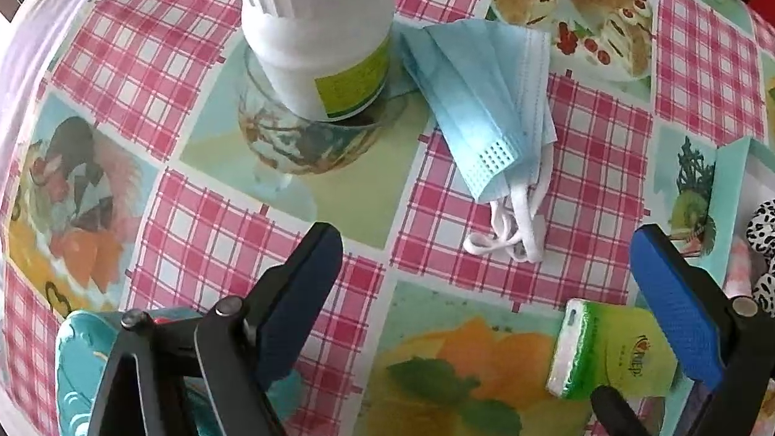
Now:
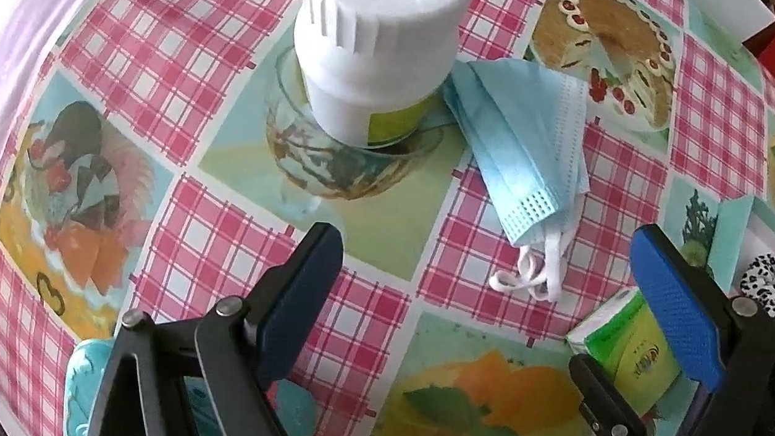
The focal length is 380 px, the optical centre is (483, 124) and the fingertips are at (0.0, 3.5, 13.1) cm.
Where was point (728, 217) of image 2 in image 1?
[726, 164]
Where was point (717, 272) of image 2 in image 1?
[718, 222]
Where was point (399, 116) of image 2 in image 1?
[346, 79]
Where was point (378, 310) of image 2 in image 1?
[353, 281]
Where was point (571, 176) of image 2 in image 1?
[536, 126]
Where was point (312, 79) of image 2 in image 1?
[260, 56]
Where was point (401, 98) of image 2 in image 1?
[339, 58]
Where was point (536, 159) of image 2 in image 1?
[493, 109]
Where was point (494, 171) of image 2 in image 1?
[453, 128]
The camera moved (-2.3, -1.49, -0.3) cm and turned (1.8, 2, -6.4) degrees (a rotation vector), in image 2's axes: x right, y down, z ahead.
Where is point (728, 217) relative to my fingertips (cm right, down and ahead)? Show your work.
In image 1: (726, 164)
Lens distortion: too large to triangulate
Depth ≈ 21.3 cm
Right of the camera ≈ 16.6 cm
Down from the camera ≈ 6.3 cm
Offset = (right, down, depth) - fingertips = (16.6, 6.3, 21.3) - (0.0, 3.5, 13.1) = (16.6, 2.8, 8.2) cm
Between the fingers? no
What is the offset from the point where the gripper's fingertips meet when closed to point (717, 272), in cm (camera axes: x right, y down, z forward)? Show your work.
In image 1: (718, 222)
Lens distortion: too large to triangulate
Depth ≈ 19.0 cm
Right of the camera ≈ 14.6 cm
Down from the camera ≈ 9.2 cm
Offset = (right, down, depth) - fingertips = (14.6, 9.2, 19.0) - (0.0, 3.5, 13.1) = (14.6, 5.7, 5.9) cm
Between the fingers? no
